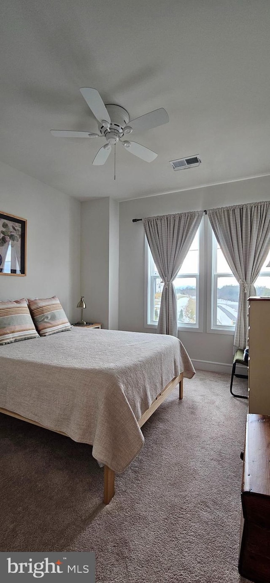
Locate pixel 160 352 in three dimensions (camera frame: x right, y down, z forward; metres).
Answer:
(0.22, 0.55, 2.31)

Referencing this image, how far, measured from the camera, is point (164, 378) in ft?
7.57

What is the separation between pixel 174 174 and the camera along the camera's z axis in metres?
3.50

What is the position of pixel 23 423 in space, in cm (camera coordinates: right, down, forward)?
(-103, 122, 238)

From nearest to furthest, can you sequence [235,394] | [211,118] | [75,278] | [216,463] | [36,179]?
[216,463] < [211,118] < [235,394] < [36,179] < [75,278]

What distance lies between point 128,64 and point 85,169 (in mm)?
1703

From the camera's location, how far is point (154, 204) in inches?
171

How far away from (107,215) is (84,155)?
141 cm

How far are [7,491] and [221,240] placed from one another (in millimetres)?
3534

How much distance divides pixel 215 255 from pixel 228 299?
70cm

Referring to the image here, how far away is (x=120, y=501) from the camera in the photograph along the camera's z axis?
150 cm

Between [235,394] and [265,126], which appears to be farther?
[235,394]

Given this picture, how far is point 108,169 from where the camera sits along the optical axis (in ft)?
11.0

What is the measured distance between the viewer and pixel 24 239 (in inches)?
137

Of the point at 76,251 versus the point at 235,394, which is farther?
the point at 76,251

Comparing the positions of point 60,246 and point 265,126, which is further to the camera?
point 60,246

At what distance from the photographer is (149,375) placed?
2018 mm

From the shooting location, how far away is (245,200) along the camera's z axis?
364cm

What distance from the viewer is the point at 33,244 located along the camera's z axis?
365cm

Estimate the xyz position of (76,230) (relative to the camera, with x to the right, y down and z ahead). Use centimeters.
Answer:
(-102, -107, 452)

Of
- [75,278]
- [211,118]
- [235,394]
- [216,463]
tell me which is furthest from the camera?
[75,278]

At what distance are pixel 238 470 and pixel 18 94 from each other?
3267 millimetres

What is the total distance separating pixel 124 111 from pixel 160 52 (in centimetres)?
57
